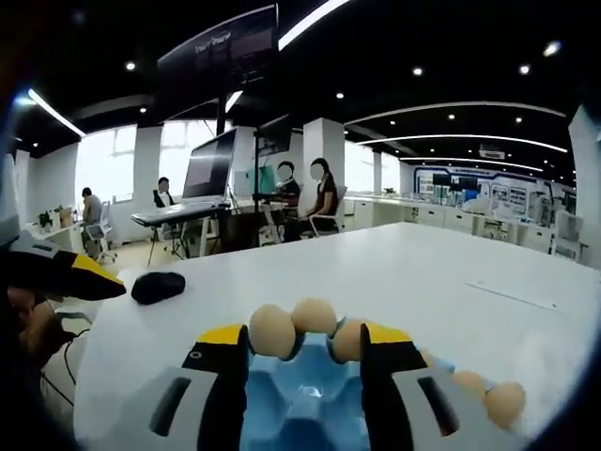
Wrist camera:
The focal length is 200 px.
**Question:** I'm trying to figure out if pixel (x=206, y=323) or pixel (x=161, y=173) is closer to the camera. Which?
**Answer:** pixel (x=206, y=323)

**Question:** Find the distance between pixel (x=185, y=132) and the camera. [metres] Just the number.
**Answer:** 3.37

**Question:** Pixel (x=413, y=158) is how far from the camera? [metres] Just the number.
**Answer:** 4.99

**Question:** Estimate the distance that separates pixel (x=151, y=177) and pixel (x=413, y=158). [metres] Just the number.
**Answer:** 6.79

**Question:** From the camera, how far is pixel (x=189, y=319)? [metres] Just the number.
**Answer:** 0.19

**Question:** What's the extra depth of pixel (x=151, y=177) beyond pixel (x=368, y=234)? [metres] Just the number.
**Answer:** 2.46

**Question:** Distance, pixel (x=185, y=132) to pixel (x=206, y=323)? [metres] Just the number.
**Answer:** 4.66

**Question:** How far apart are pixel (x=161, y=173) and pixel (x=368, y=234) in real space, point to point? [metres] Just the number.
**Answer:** 4.28

